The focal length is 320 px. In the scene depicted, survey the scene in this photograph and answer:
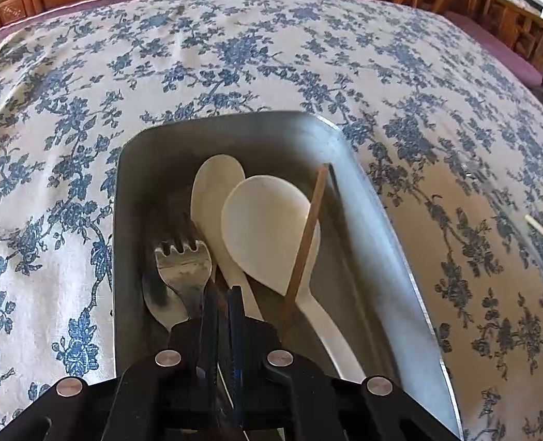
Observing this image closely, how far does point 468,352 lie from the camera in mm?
159

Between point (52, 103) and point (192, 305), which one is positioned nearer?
point (192, 305)

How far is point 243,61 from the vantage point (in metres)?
0.311

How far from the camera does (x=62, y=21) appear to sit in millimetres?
403

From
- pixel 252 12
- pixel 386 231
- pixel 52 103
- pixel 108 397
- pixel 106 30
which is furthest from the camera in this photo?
pixel 252 12

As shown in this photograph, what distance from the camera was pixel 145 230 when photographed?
0.534ft

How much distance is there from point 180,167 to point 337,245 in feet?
0.347

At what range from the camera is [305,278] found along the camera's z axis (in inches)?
6.23

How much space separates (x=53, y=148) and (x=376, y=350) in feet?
0.924

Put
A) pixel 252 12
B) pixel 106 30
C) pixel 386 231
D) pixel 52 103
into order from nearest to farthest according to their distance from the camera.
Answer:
pixel 386 231 → pixel 52 103 → pixel 106 30 → pixel 252 12

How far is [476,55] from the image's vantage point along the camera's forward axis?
45.7 cm

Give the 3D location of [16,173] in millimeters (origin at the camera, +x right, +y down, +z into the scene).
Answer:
(-209, -39, 199)

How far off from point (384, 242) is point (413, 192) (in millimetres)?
106

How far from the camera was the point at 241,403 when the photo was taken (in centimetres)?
6.8

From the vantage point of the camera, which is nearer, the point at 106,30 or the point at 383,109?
the point at 383,109

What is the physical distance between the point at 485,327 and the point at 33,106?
443 millimetres

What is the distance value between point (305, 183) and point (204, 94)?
0.447ft

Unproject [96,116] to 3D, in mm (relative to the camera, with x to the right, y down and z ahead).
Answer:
(-154, -95, 244)

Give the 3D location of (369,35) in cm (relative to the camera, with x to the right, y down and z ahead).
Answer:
(15.6, -27.2, 40.3)

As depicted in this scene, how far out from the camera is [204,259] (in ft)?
0.499

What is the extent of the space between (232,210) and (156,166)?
0.051 metres

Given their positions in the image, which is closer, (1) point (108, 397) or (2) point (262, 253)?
(1) point (108, 397)

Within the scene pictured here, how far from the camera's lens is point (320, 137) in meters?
0.182
